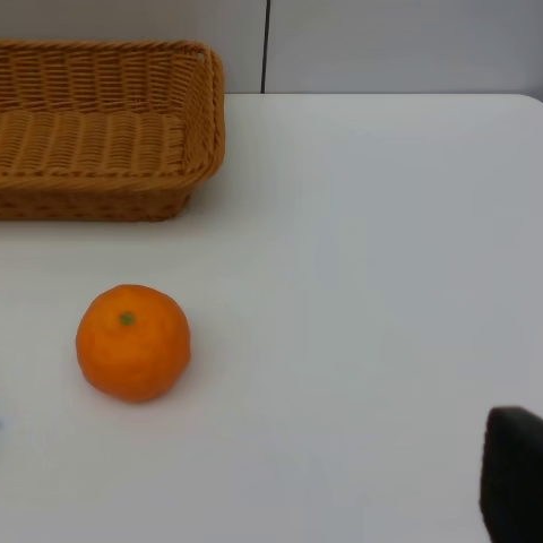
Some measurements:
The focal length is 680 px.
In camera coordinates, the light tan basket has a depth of 50.9 centimeters.
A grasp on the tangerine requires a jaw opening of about 7.1 centimeters.
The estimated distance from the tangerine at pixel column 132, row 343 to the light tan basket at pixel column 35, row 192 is 16.9 centimeters.
